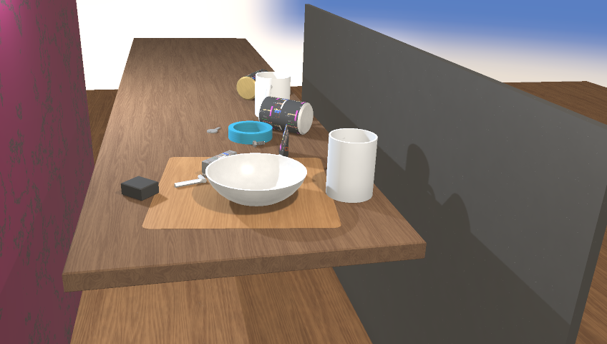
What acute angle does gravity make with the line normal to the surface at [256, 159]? approx. 65°
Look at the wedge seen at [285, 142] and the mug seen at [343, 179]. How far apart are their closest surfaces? approx. 10.9 centimetres
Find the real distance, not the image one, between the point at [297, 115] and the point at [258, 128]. approx. 10.1 centimetres
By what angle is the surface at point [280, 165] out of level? approx. 59°
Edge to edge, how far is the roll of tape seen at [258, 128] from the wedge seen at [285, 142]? approx. 6.1 centimetres
